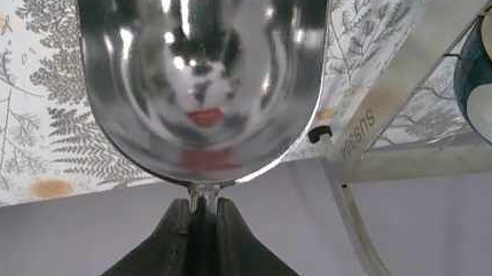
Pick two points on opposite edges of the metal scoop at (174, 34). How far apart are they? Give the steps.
True span ≈ 5.6 cm
Edges: (83, 34), (325, 34)
Span in the image = 325 - 83 = 242 px
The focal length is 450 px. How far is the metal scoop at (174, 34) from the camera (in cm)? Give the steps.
Distance = focal length × true span / span in the image = 450 × 5.6 / 242 = 10.4 cm
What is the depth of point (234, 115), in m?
0.112
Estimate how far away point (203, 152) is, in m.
0.115
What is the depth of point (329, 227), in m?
0.499
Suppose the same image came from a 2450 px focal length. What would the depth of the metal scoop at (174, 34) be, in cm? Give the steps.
Distance = focal length × true span / span in the image = 2450 × 5.6 / 242 = 56.7 cm
